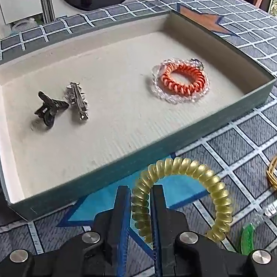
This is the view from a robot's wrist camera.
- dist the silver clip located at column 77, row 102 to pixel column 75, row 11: 45.4 inches.
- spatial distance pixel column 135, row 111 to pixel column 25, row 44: 10.3 inches.
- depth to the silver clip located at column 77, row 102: 9.5 inches.
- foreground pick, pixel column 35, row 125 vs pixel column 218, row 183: Pixel column 218, row 183.
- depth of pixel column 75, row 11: 44.7 inches.
